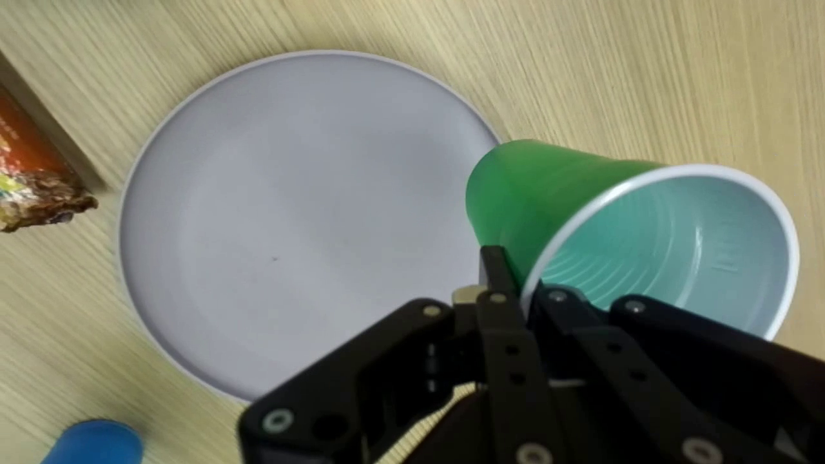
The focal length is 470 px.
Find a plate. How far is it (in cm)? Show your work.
Position in the image: (293, 224)
Edges: (127, 293), (479, 114)
Apparent size = √((479 - 127)² + (293 - 114)²) = 395 px
True size ≈ 25.3 cm
Distance from the camera = focal length · true size / apparent size = 470 · 25.3 / 395 = 30.1 cm
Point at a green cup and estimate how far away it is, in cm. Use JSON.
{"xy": [614, 227], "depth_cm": 20.6}
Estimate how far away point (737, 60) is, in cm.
34.2
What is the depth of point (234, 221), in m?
0.302
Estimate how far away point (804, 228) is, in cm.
42.6
